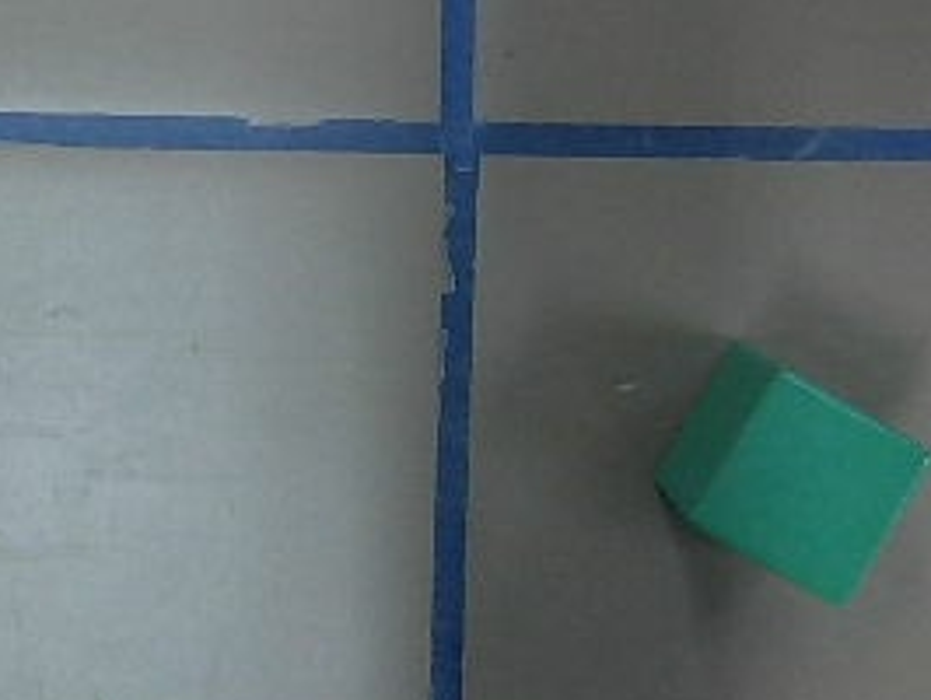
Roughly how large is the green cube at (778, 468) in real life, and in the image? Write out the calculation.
Physical span ≈ 6.2 cm
Edge pixels: (691, 419), (892, 534)
Apparent span = √((892 - 691)² + (534 - 419)²) = 232 px
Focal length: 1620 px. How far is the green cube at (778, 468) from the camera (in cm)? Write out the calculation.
Distance from the camera = focal length × physical span / apparent span = 1620 × 6.2 / 232 = 43.3 cm
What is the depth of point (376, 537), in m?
0.493
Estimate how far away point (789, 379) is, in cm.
43.5
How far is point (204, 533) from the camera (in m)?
0.494
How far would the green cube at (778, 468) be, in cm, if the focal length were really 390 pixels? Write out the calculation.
Distance from the camera = focal length × physical span / apparent span = 390 × 6.2 / 232 = 10.4 cm
